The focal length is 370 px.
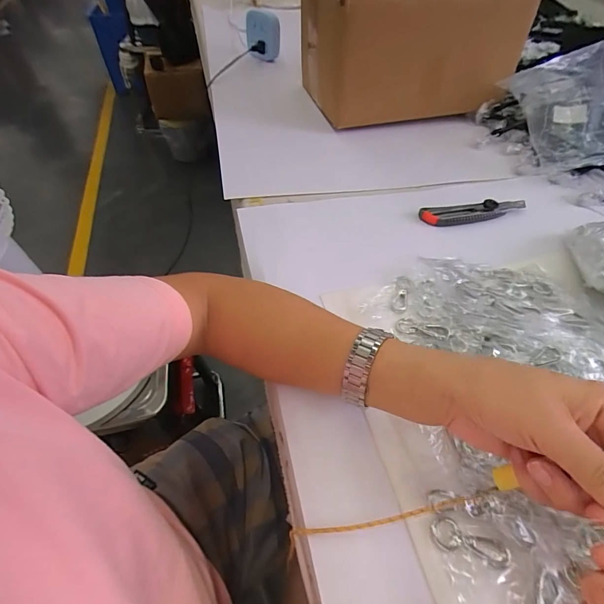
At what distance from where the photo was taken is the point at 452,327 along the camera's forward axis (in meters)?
0.401

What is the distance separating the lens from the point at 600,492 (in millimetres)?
207

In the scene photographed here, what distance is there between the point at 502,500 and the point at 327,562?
0.150 metres

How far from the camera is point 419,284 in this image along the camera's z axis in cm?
45.7

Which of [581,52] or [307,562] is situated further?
[581,52]

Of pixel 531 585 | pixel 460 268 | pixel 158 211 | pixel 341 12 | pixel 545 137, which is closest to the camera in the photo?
pixel 531 585

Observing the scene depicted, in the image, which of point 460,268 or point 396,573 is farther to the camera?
point 460,268

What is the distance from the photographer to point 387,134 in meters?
0.767

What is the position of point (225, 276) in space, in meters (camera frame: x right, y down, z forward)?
(-0.079, -0.026, 0.379)

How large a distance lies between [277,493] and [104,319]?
0.388 meters

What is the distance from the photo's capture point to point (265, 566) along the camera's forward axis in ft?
1.676

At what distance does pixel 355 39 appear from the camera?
0.840 meters

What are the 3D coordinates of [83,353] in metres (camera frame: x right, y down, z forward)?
(-0.146, 0.035, 0.246)

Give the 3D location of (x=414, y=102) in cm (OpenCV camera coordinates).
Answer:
(34.5, -61.0, 112.8)

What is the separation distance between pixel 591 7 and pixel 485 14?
2.178ft

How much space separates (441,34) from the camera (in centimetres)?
78.5

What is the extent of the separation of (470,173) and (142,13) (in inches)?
77.84

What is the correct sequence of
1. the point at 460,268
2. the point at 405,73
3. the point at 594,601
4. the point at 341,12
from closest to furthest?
1. the point at 594,601
2. the point at 460,268
3. the point at 341,12
4. the point at 405,73

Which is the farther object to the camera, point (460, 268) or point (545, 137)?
point (545, 137)

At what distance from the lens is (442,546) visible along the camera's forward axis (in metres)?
0.283

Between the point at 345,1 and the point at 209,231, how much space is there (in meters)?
1.391

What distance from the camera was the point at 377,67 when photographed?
96.3 centimetres

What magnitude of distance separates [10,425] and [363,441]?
26.2cm
